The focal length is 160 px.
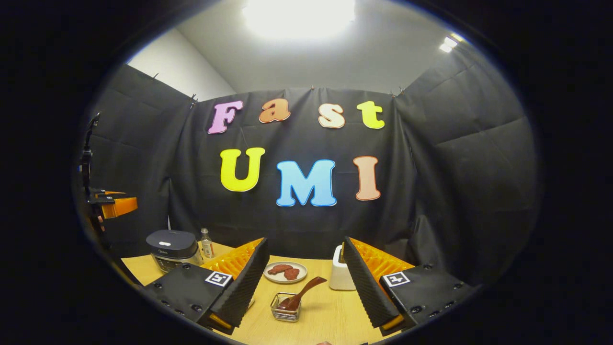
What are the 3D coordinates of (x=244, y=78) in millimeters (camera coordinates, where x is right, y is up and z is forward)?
(-1257, 2196, 2289)

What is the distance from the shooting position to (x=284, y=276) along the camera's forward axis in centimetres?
53.3

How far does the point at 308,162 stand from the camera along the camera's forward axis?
0.909m

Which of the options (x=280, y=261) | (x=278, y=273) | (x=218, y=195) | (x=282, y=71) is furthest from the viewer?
(x=282, y=71)

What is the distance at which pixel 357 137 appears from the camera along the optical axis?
936 millimetres

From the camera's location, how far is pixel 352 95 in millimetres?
1019

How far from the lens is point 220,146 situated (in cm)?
93.8

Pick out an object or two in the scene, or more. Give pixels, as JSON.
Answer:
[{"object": "wooden spoon", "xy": [302, 292]}, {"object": "wire chopstick holder", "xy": [285, 313]}]

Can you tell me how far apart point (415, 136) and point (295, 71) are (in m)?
2.349

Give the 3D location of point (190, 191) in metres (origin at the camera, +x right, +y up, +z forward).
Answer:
(-0.923, -0.140, 0.940)

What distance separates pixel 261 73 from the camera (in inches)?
85.00

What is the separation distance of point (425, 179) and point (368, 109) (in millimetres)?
694

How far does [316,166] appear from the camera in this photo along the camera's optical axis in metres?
0.894

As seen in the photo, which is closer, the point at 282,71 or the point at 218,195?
the point at 218,195

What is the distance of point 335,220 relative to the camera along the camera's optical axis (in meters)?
0.848

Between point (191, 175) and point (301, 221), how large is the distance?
91.8 centimetres

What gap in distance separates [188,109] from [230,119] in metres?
0.590

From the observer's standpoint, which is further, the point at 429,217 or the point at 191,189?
the point at 191,189
